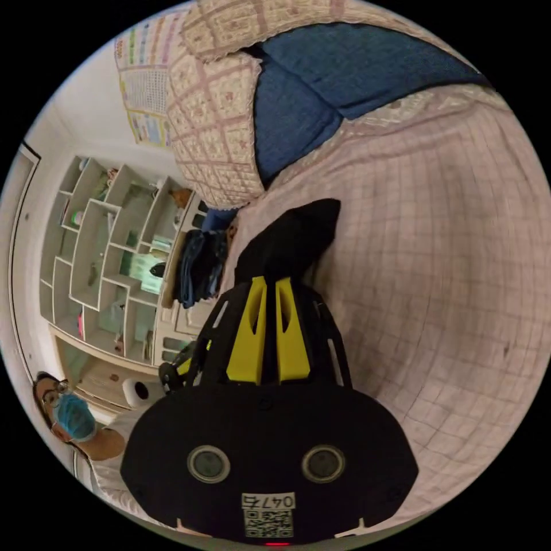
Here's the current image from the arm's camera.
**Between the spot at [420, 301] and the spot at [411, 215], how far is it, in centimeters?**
10.6 cm.

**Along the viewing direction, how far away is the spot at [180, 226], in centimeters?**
170.9 cm.

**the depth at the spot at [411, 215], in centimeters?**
15.0 cm.

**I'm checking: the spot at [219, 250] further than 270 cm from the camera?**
Nope.

